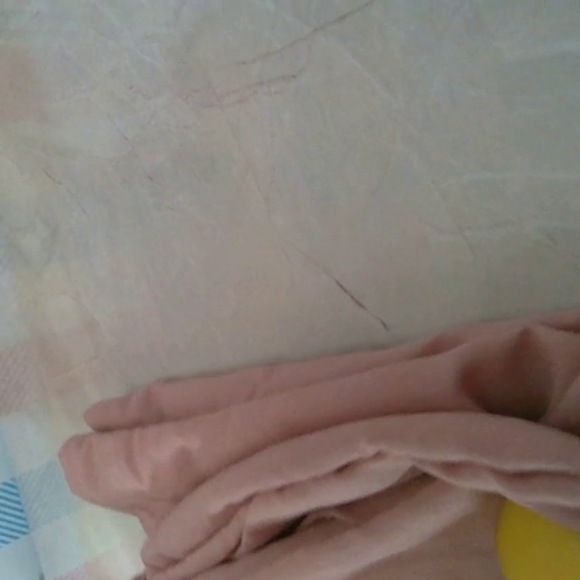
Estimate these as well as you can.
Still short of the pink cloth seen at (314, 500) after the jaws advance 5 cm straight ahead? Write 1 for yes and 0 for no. 0
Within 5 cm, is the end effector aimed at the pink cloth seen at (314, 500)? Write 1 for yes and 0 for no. 1
